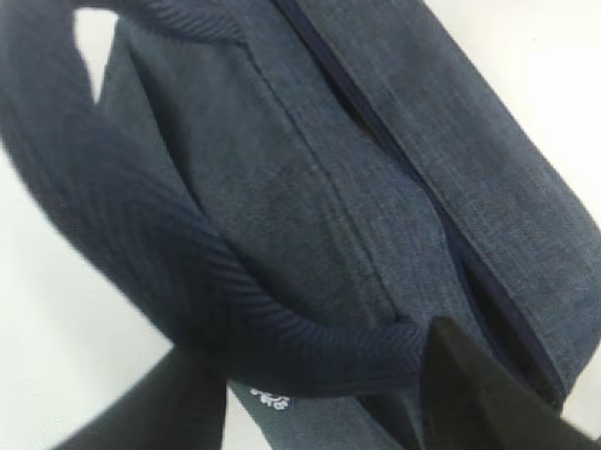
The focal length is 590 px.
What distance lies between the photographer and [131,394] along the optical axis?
0.287 ft

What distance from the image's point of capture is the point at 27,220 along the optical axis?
32.9 centimetres

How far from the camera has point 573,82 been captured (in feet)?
1.512

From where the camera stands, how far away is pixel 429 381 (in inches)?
4.36

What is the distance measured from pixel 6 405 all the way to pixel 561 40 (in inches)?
17.86

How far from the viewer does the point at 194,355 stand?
0.331 feet

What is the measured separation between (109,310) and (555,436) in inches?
11.26

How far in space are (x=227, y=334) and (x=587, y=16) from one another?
484 millimetres

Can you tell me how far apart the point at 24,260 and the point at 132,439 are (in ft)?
0.909

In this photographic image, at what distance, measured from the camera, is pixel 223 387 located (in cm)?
11.2

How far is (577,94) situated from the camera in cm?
46.0

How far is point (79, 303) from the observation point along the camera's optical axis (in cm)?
32.6

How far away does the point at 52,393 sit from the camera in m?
0.312

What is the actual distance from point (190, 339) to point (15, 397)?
0.812 ft

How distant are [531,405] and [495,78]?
0.393m

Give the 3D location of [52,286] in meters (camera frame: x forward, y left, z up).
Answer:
(0.324, 0.132, -0.032)

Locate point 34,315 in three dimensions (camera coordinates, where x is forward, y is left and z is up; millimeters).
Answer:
(319, 139, -47)

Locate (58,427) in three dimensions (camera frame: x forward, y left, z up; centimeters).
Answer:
(30.9, 12.1, -10.2)
